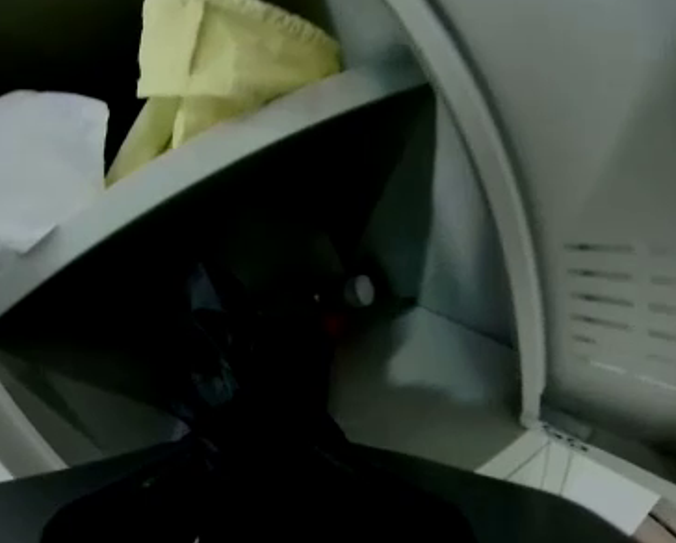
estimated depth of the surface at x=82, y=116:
12.3cm
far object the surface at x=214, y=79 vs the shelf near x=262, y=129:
the shelf near x=262, y=129
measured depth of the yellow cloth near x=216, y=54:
10.6cm
